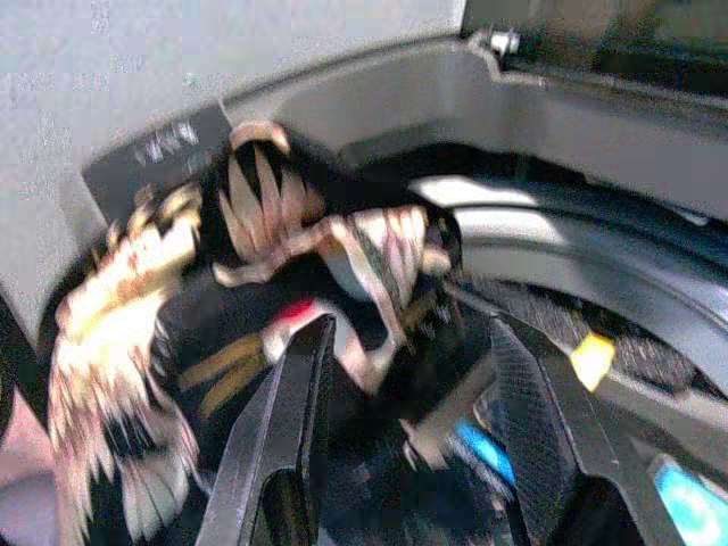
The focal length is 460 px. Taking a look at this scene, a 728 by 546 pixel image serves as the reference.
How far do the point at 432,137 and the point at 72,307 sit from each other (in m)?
0.361

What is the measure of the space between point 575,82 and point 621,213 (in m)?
0.141

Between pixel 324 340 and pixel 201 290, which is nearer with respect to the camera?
pixel 324 340

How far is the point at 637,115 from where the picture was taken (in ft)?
1.180

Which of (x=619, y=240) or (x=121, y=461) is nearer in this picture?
(x=121, y=461)

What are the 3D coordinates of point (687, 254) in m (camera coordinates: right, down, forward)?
(0.295, -0.009, 0.415)

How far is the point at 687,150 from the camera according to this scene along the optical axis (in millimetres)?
342

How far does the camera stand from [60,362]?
0.543 ft

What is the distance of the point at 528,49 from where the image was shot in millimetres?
417

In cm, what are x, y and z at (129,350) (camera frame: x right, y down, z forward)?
(-7.6, 2.9, 15.1)

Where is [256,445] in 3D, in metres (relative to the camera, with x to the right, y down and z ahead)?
(-0.016, 0.028, 0.070)

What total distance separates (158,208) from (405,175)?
306 mm

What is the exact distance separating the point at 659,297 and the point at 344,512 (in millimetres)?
429

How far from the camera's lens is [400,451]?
12.5 centimetres

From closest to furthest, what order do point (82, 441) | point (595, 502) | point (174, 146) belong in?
point (595, 502)
point (82, 441)
point (174, 146)

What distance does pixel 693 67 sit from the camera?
13.10 inches

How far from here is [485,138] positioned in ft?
1.475

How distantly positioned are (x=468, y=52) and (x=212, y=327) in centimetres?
38.5

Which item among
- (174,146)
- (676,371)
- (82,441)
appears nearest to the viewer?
(676,371)

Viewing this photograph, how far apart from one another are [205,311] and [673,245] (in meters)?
0.438

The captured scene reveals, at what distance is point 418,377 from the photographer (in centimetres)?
13.6

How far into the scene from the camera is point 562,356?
8.6 centimetres

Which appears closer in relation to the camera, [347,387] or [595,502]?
[595,502]
